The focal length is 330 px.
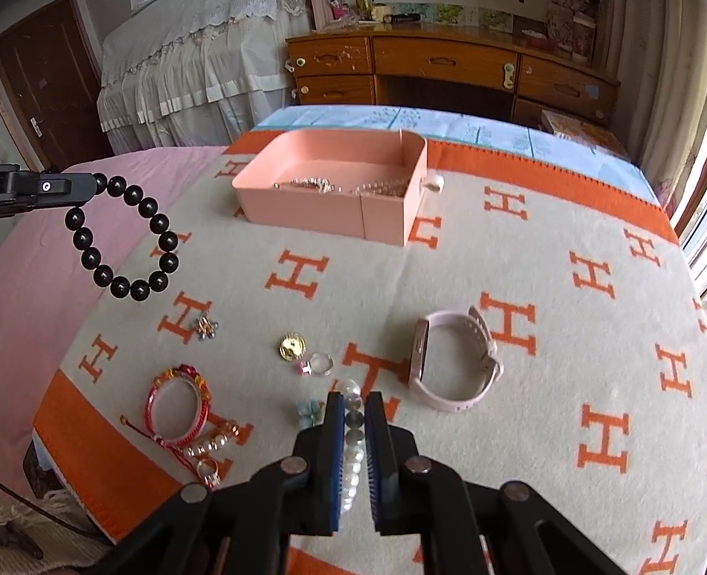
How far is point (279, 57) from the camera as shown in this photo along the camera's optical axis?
1.082 meters

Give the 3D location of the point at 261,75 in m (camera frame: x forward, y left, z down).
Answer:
(1.077, 0.367, -0.872)

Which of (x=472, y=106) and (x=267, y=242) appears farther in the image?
(x=472, y=106)

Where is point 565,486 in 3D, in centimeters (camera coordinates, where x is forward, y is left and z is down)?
(13.8, -13.1, 11.8)

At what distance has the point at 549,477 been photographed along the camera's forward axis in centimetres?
14.4

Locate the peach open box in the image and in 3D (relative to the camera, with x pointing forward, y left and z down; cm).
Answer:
(298, 206), at (27.9, 4.8, -7.2)

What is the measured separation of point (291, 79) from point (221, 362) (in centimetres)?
138.0

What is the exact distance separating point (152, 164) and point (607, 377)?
3.585ft

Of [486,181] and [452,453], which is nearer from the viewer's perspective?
[452,453]

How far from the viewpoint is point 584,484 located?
135mm

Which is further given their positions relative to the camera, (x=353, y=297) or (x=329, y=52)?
(x=329, y=52)

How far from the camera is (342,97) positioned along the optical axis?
1.102m

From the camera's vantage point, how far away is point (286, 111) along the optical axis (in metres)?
0.528

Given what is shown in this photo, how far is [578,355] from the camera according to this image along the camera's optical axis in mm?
191

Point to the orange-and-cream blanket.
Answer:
(536, 248)

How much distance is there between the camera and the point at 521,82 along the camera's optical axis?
77.5cm

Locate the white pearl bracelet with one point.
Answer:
(352, 450)

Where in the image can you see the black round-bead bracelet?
(122,238)

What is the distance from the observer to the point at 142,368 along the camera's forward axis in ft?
0.745

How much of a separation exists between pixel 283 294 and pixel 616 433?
0.905ft

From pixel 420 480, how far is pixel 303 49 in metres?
1.323
